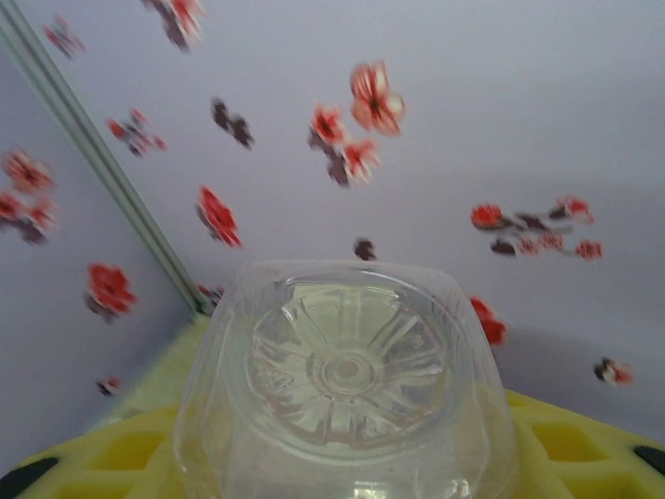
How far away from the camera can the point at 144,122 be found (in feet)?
1.931

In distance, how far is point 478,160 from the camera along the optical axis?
375 mm

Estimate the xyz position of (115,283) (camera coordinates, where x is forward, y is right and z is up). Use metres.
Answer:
(0.756, -0.413, -0.062)

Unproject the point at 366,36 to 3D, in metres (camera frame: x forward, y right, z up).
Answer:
(0.353, 0.027, 0.187)

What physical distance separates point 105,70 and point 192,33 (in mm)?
198

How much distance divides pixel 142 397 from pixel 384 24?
704 millimetres

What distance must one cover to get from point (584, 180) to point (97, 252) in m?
0.744

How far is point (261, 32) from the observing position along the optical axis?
0.401 meters

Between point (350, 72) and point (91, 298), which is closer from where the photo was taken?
point (350, 72)

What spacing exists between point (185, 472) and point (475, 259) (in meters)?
0.431

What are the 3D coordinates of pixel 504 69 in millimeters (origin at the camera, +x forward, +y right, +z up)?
(316, 133, 143)

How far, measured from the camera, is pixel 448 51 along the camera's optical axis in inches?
12.91

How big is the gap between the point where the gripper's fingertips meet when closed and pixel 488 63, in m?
0.315

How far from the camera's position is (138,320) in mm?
807

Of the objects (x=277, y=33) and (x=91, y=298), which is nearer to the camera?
(x=277, y=33)

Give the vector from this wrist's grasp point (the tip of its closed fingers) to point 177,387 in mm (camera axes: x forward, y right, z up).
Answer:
(624, -284, -207)

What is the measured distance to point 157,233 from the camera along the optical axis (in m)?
0.785

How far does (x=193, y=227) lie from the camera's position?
71.5 cm

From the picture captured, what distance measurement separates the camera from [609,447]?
6.4 centimetres

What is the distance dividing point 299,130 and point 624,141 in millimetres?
307

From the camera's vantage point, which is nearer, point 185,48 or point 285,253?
point 185,48

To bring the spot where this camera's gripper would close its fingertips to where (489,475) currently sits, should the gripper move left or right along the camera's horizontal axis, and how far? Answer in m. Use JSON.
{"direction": "right", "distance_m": 0.020}

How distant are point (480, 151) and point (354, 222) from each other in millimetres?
187

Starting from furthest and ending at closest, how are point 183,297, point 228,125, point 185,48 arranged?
point 183,297 > point 228,125 > point 185,48

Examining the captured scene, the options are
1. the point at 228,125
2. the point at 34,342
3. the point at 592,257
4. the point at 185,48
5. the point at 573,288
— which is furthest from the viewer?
the point at 34,342

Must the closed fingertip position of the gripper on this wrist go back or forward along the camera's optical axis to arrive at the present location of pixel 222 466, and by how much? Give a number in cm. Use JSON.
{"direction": "back", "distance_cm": 3.1}

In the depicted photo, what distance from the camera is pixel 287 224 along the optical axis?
0.578 m
